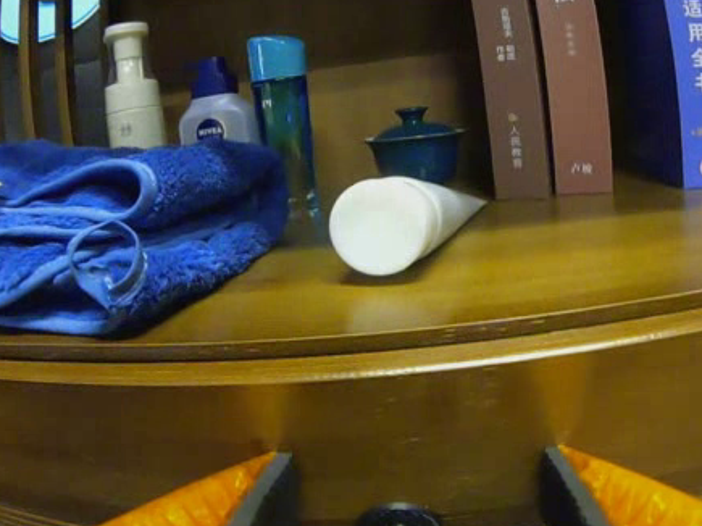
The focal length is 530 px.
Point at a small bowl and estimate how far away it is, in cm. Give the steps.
Pixel: (415, 149)
Edge pixels: (374, 136), (458, 149)
Size in the image = sqrt((458 - 374)^2 + (149 - 136)^2) = 85 px
Actual size ≈ 6.2 cm
Depth = focal length * actual size / size in the image = 530 * 6.2 / 85 = 38.7 cm
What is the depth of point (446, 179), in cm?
39.1
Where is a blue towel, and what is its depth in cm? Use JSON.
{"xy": [78, 237], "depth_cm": 13.7}
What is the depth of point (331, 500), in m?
0.139
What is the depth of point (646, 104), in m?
0.354
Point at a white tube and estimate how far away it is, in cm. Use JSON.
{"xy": [401, 213], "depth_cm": 18.3}
